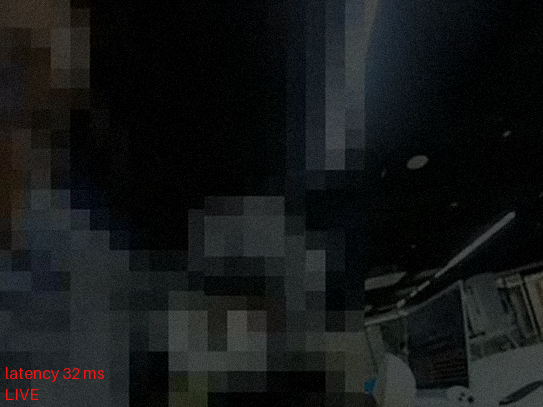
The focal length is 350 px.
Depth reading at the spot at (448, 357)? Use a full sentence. The z-distance from the camera to the spot at (448, 357) is 0.61 m.
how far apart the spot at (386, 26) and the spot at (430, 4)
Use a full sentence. In the real scene, the spot at (386, 26) and the spot at (430, 4) are separated by 0.32 m, point to point.
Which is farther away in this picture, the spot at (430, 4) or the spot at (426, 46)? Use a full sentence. In this photo, of the spot at (430, 4) and the spot at (426, 46), the more distant one is the spot at (426, 46).
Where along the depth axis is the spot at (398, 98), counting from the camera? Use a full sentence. The z-distance from the camera to the spot at (398, 98) is 2.44 m.
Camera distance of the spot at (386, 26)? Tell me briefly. The depth of the spot at (386, 26) is 1.88 m.
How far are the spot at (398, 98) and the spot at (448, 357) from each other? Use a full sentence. The spot at (398, 98) and the spot at (448, 357) are 2.23 m apart.
